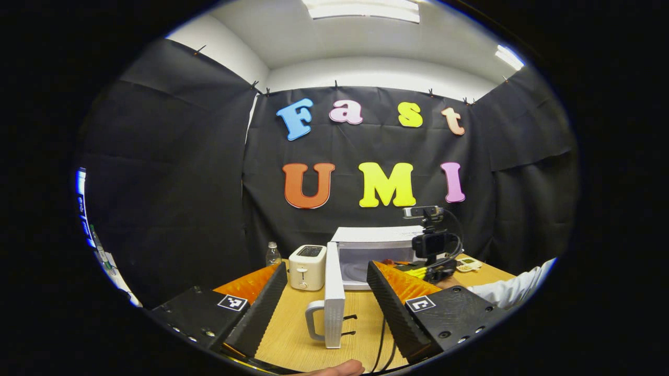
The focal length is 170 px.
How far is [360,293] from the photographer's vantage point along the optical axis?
18.15 inches

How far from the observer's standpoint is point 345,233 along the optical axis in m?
0.61

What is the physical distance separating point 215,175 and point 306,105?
761mm

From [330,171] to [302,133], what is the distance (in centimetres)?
33.2

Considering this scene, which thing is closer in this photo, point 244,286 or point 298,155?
point 244,286

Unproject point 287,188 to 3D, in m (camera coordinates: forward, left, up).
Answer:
(0.913, 0.248, 0.009)

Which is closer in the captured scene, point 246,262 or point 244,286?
point 244,286

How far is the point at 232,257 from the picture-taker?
2.441 feet

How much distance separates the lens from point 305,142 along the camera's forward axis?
96.7cm

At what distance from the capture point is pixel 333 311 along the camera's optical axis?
0.17 metres

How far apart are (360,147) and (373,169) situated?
6.73 inches

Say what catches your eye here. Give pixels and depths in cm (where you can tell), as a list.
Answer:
- desk [292,333]
- toaster [308,266]: 48.3 cm

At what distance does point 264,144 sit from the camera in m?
0.93

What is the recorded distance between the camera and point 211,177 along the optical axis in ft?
2.25

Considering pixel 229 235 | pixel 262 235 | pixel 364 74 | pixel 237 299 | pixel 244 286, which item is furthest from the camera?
pixel 364 74

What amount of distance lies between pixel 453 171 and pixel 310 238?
0.98 m

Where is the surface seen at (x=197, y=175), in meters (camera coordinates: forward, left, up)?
(0.613, 0.649, 0.082)

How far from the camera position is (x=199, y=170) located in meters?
0.63
